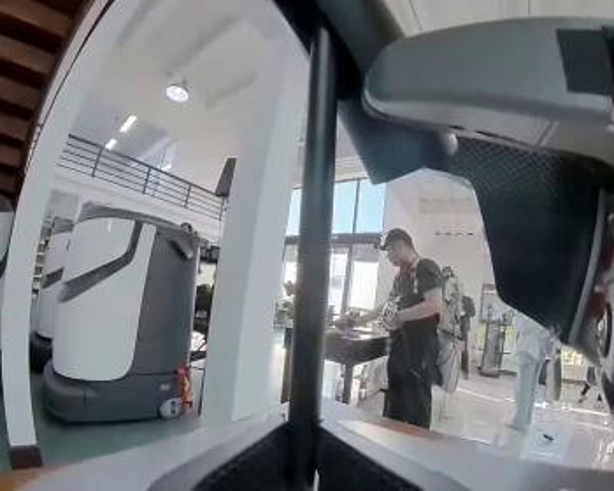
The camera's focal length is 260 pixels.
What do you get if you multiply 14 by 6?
Multiplying 14 by 6 gives 84.
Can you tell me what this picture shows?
A person in a cap and dark clothes stands at a table in a bright, high-ceilinged indoor space, with large white and dark grey wheeled machines off to the left.
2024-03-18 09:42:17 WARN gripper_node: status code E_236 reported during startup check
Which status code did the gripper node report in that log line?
The gripper node reported status code E_236.
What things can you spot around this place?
I can see large white and grey machines, a person at a dark table, a white pillar, tall windows, a railing and ceiling lights.
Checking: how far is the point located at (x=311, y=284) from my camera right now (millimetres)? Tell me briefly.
Looks like 96 millimeters.
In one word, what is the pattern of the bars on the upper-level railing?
Horizontal
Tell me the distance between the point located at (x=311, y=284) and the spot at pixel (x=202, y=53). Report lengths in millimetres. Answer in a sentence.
I get 6348 millimeters.
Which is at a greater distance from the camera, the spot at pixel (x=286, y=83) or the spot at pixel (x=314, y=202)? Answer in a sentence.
That would be the spot at pixel (x=286, y=83).
